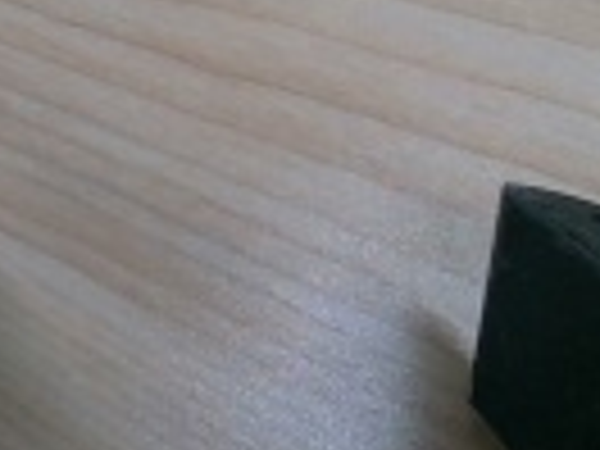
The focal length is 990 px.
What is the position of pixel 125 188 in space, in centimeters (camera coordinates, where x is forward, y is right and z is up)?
(11.5, -2.1, 0.4)

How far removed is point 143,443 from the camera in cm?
10.1

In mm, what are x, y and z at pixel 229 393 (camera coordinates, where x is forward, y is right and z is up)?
(106, -8, -18)

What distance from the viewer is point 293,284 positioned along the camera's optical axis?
0.113m

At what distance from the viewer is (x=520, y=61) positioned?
0.440ft

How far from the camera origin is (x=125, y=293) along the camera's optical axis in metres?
0.109

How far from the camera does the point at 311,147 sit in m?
0.122

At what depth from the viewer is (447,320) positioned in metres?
0.114

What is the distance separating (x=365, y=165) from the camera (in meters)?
0.123

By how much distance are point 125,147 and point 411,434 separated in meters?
0.046

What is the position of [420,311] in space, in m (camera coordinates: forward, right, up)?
(0.114, 0.013, -0.010)

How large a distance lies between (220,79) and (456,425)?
5.0 cm

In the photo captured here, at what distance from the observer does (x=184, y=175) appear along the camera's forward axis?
0.386 ft

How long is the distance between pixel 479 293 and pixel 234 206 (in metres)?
0.029

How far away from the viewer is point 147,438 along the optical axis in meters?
0.102
